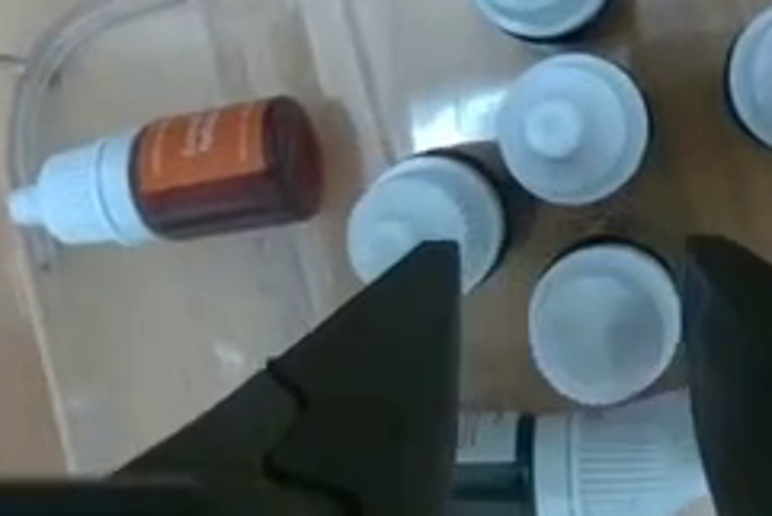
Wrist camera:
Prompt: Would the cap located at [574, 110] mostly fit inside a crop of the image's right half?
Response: yes

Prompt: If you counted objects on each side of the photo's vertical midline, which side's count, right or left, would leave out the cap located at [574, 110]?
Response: left

